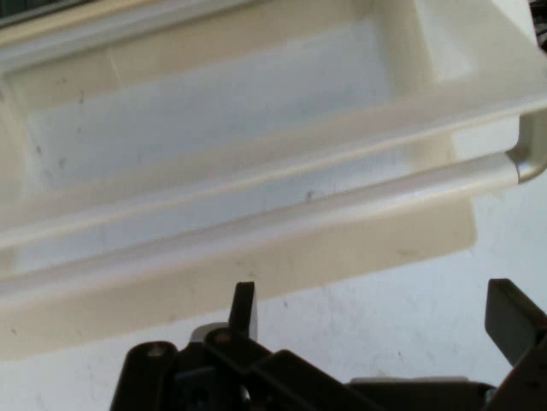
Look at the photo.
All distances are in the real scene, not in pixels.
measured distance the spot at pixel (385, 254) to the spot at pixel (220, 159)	17 centimetres
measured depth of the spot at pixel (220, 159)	28 centimetres
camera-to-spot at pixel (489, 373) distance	36 centimetres
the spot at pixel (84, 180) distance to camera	45 centimetres
